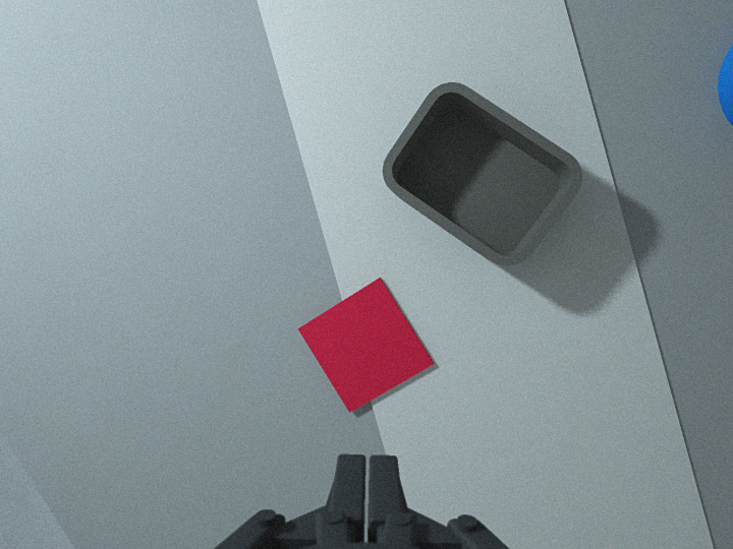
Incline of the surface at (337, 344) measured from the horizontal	0°
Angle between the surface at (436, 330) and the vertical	90°
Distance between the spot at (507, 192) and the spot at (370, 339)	148 mm
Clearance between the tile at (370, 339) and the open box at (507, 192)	57 mm
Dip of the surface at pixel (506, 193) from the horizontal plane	0°
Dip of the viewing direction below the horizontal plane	80°
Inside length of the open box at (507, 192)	102 mm
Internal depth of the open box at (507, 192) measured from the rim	35 mm
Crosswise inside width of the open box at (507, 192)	70 mm
